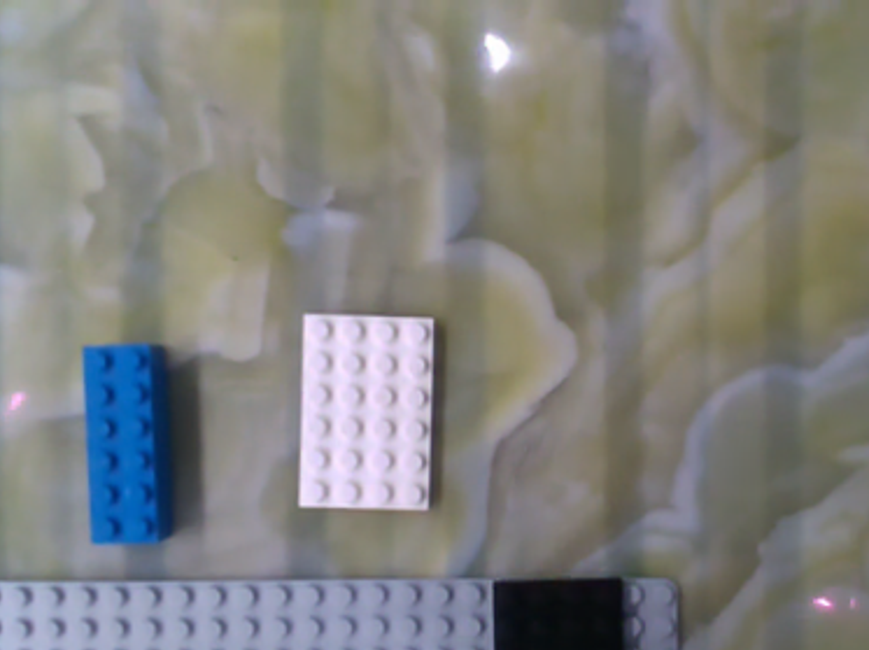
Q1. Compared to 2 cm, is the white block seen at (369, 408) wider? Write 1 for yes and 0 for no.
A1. 1

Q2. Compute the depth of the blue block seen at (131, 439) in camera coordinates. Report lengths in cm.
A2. Depth: 25.2 cm.

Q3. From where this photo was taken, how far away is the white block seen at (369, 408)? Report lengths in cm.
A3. 25.9 cm or so.

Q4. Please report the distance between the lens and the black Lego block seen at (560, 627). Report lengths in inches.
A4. That's 9.8 in.

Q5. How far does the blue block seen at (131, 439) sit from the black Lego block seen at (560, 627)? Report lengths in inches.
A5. approx 4.4 in

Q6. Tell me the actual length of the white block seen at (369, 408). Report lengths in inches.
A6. 1.9 in or so.

